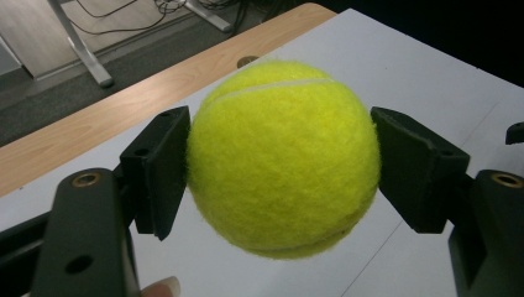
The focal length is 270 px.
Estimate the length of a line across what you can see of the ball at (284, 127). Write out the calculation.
True span ≈ 5.2 cm
Edge pixels: (284, 61), (284, 250)
Apparent span = 250 - 61 = 189 px
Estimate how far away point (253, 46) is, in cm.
48.6
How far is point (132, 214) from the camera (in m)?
0.076
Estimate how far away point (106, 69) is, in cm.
144.9
